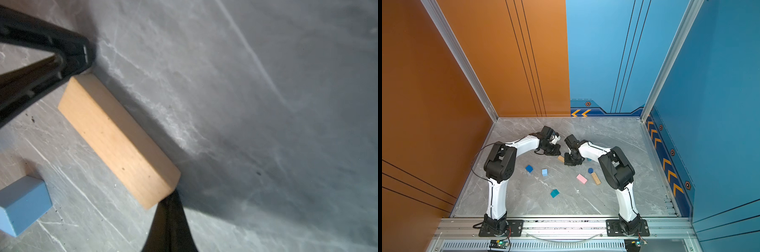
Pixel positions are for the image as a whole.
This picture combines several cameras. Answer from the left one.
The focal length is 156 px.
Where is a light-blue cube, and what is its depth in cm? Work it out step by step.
Pixel: (19, 205)
Opposite edges: (9, 185), (32, 223)
Span in the image = sqrt((32 - 9)**2 + (223 - 185)**2) = 44 px
Actual span ~ 3.9 cm
Depth = focal length * actual span / span in the image = 156 * 3.9 / 44 = 13.8 cm
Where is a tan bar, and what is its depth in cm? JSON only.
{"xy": [117, 140], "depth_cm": 8.1}
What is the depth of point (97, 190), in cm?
12.3
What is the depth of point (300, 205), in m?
0.072
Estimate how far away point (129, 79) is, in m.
0.085
